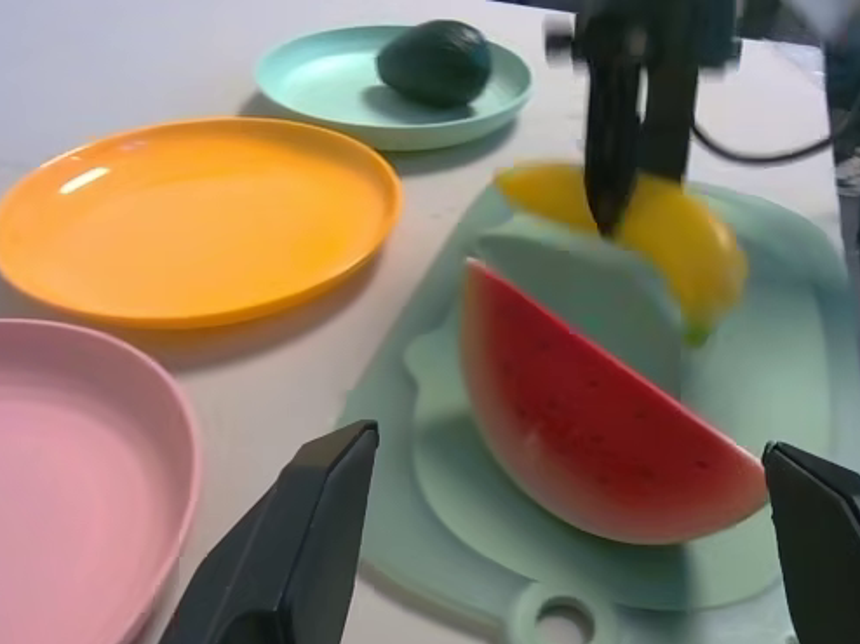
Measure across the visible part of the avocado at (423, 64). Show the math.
Physical span ≈ 8.5 cm
Edges: (376, 64), (491, 64)
Span in the image = 491 - 376 = 115 px
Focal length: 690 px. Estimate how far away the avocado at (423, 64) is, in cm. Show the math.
Distance = focal length × physical span / span in the image = 690 × 8.5 / 115 = 51.0 cm
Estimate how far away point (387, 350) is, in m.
0.325
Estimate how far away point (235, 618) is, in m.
0.077
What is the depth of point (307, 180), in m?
0.418
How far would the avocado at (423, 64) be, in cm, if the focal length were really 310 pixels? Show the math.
Distance = focal length × physical span / span in the image = 310 × 8.5 / 115 = 22.9 cm
